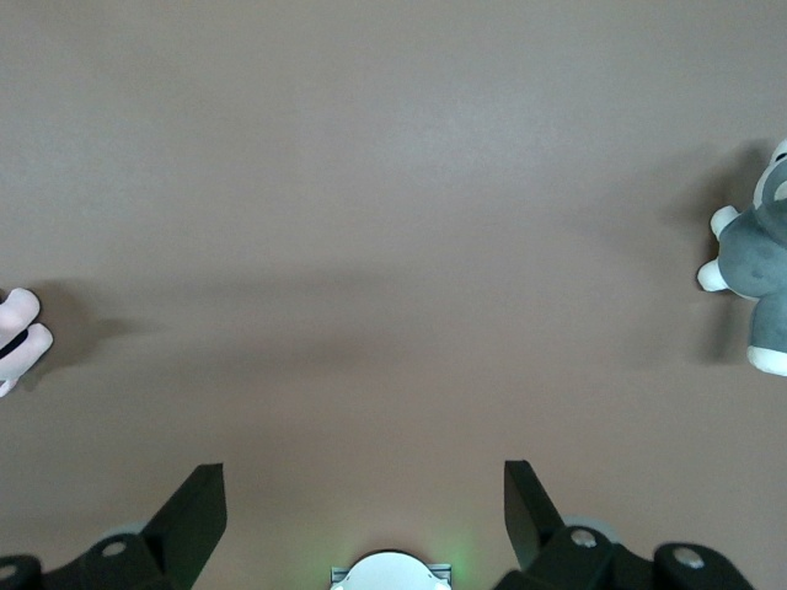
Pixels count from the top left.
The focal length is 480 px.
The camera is 63.0 centimetres above the tabletop.
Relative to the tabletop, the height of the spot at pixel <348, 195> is 0.0 centimetres.
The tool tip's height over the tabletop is 48.2 centimetres.
